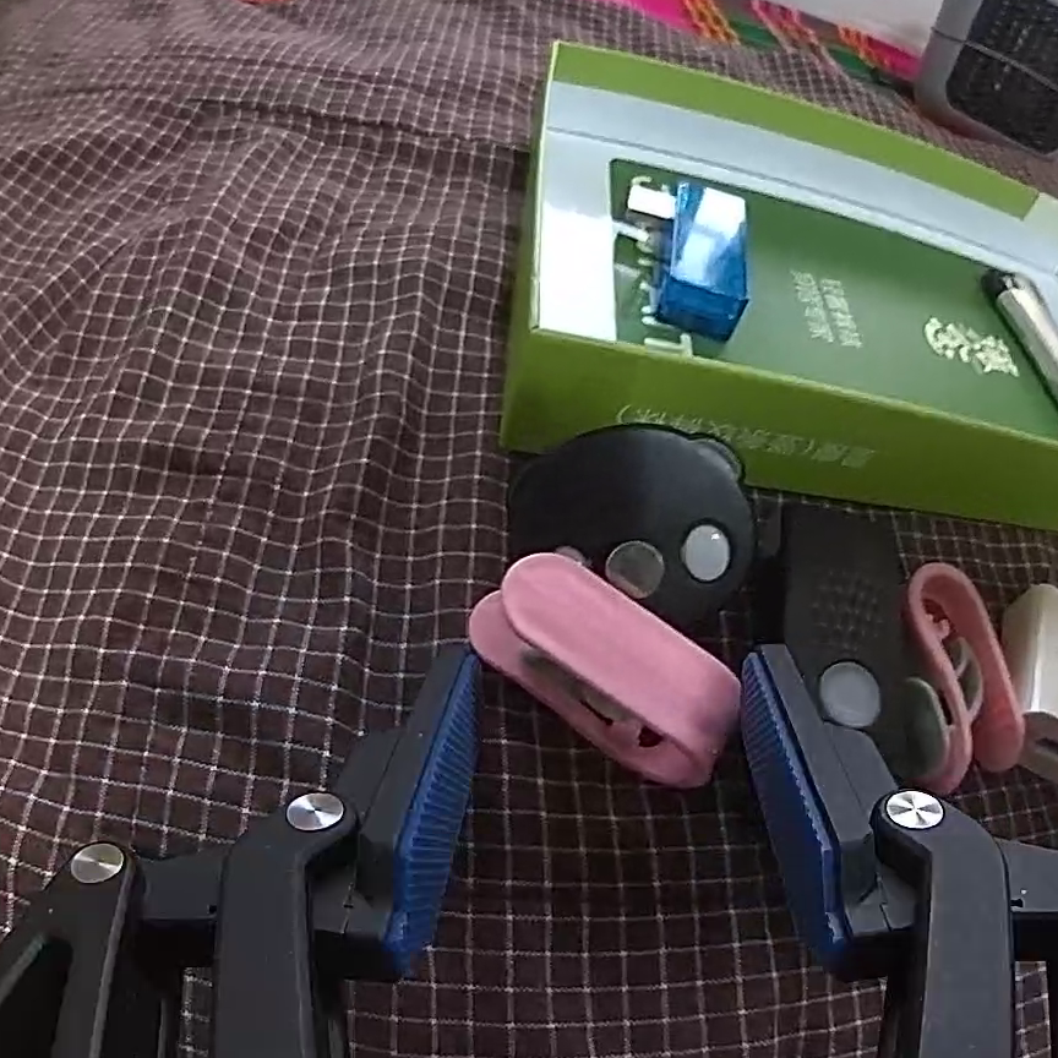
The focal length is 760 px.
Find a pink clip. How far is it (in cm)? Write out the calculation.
Position in the image: (605, 664)
Opposite edges: (497, 591), (723, 749)
Span in the image = sqrt((723 - 497)^2 + (749 - 591)^2) = 276 px
Real span ≈ 4.5 cm
Depth = focal length * real span / span in the image = 760 * 4.5 / 276 = 12.4 cm
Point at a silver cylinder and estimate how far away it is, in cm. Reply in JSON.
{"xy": [1013, 293], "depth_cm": 24.6}
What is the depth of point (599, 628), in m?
0.120
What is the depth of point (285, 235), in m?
0.188
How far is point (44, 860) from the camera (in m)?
0.083
